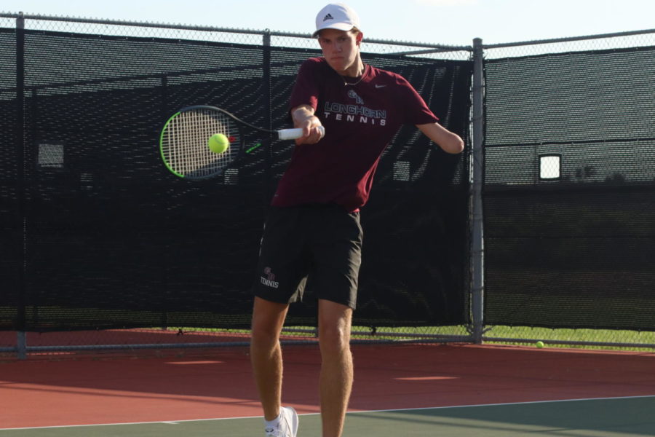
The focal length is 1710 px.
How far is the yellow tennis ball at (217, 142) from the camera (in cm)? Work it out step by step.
Edges: (207, 143), (230, 143)
Real size ≈ 9.7 cm
Size in the image = 230 - 207 = 23 px
Distance = focal length × real size / size in the image = 1710 × 9.7 / 23 = 721.2 cm
